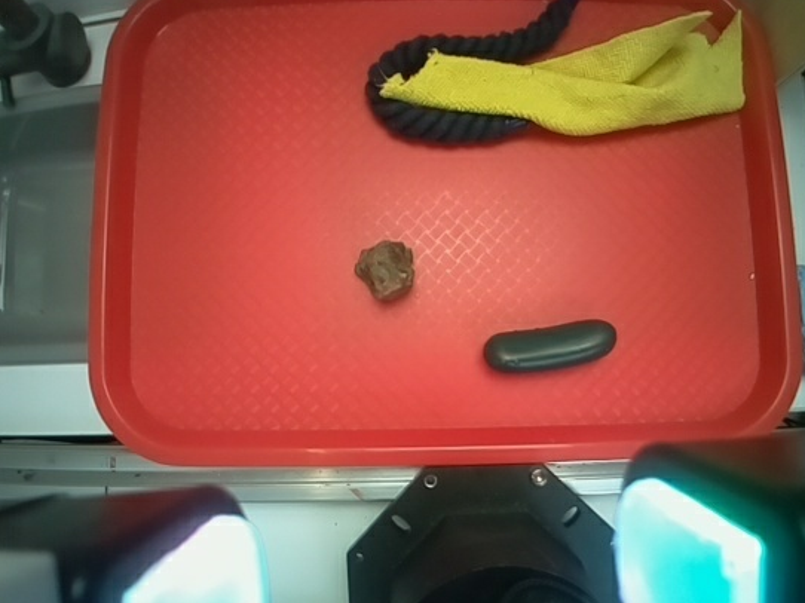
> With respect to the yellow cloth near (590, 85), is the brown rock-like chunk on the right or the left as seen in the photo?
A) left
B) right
A
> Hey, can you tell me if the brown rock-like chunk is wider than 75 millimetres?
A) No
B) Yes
A
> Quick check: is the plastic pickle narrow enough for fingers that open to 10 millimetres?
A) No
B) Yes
A
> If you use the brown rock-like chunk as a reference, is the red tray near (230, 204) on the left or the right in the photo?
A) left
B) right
A
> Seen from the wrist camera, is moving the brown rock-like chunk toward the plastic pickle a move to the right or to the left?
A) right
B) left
A
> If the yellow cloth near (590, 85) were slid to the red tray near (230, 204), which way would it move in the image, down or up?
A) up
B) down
B
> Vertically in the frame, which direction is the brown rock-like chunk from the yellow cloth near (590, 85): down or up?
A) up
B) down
B
